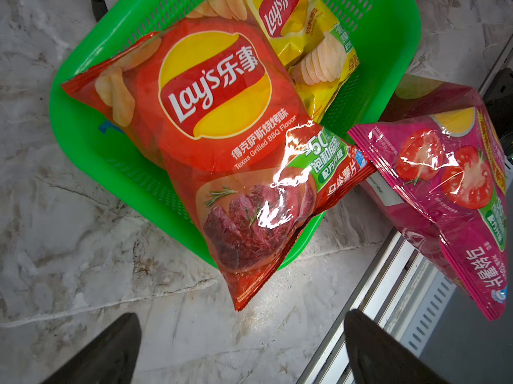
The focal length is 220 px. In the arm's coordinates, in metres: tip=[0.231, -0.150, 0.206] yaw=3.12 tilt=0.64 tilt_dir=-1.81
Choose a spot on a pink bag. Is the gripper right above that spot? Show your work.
Pink bag: pixel (436, 155)
Spot straight below the gripper: (227, 283)
Offset right in the image ≈ 0.187 m
Offset up in the image ≈ 0.100 m
Image right, in the arm's axes = (cos(yaw), sin(yaw)) = (cos(3.12), sin(3.12)) = (-1.000, 0.022)
Image up, in the arm's axes = (-sin(yaw), cos(yaw)) = (-0.022, -1.000)
Move = offset right × image right + offset up × image up = 0.187 × (-1.000, 0.022) + 0.100 × (-0.022, -1.000) = (-0.189, -0.096) m
Target = tip + move = (0.231, -0.150) + (-0.189, -0.096) = (0.042, -0.246) m
Length of the move = √((-0.189)² + (-0.096)²) = 0.212 m
Lined up (within 0.02 m)? 0.212 ≥ 0.02, so no
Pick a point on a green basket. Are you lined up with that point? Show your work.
Green basket: pixel (382, 23)
Spot straight below the gripper: (227, 283)
Offset right in the image ≈ 0.200 m
Offset up in the image ≈ 0.283 m
Image right, in the arm's axes = (cos(yaw), sin(yaw)) = (cos(3.12), sin(3.12)) = (-1.000, 0.022)
Image up, in the arm's axes = (-sin(yaw), cos(yaw)) = (-0.022, -1.000)
Move = offset right × image right + offset up × image up = 0.200 × (-1.000, 0.022) + 0.283 × (-0.022, -1.000) = (-0.206, -0.279) m
Target = tip + move = (0.231, -0.150) + (-0.206, -0.279) = (0.025, -0.429) m
Length of the move = √((-0.206)² + (-0.279)²) = 0.347 m
Lined up (within 0.02 m)? 0.347 ≥ 0.02, so no
